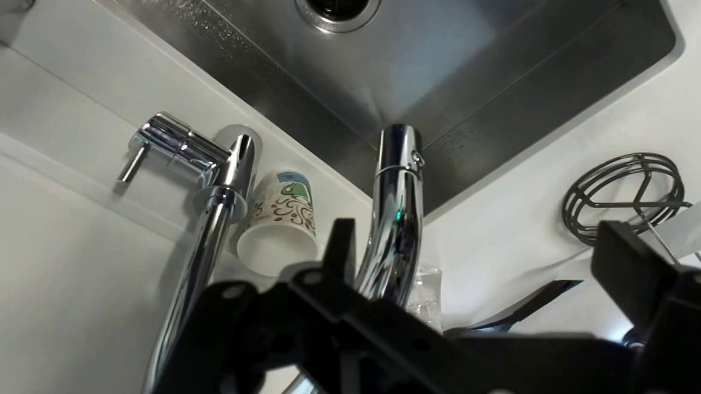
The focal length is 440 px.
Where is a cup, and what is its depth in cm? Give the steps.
Location: (278, 241)
Endpoints: (247, 228), (313, 219)
Apparent size = sqrt((313 - 247)**2 + (228 - 219)**2) = 67 px
True size ~ 7.2 cm
Distance from the camera = focal length * true size / apparent size = 440 * 7.2 / 67 = 47.3 cm
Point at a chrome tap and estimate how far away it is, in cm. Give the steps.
Location: (388, 265)
Endpoints: (372, 210), (422, 219)
Apparent size = sqrt((422 - 372)**2 + (219 - 210)**2) = 51 px
True size ~ 2.8 cm
Distance from the camera = focal length * true size / apparent size = 440 * 2.8 / 51 = 24.2 cm
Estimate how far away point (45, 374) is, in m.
0.338
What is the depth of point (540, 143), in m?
0.619
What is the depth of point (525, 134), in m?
0.652
